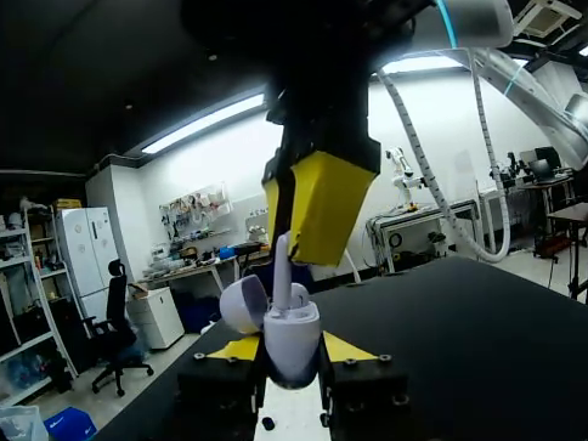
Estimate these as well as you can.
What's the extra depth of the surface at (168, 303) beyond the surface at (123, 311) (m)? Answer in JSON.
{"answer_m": 0.74}

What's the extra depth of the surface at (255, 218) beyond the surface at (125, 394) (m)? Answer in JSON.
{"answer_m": 1.83}

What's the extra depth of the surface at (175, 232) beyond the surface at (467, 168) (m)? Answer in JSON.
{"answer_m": 1.08}

